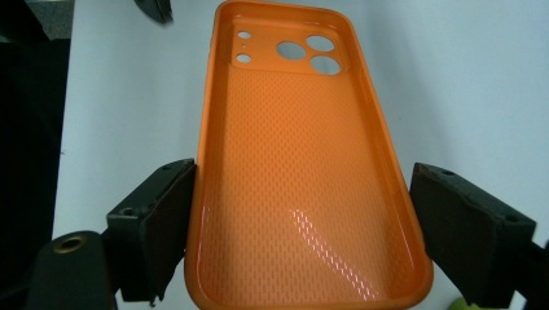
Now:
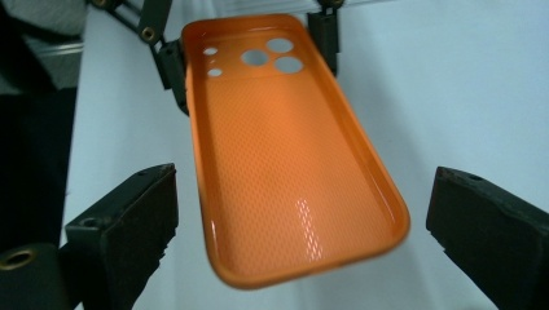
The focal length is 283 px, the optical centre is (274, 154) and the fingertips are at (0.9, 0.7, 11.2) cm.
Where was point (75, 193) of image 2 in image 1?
[69, 154]
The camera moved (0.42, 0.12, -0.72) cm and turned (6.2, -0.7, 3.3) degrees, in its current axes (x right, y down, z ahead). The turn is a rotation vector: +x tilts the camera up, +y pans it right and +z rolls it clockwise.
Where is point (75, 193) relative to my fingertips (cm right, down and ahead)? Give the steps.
Match in image 1: (69, 154)
Lens distortion: small
Without the rotation = (69, 154) rotated by (-6.2, 0.7, -3.3) degrees = (74, 196)
Disparity in y = 196 − 193 = 3 px, too small to triangulate
Depth by eye ≈ 21.2 cm
Right of the camera ≈ -15.1 cm
Down from the camera ≈ 2.9 cm
From the fingertips = (right, down, depth) − fingertips = (-15.1, 2.9, 21.2) − (0.9, 0.7, 11.2) = (-16.0, 2.2, 10.0) cm
Between the fingers? no
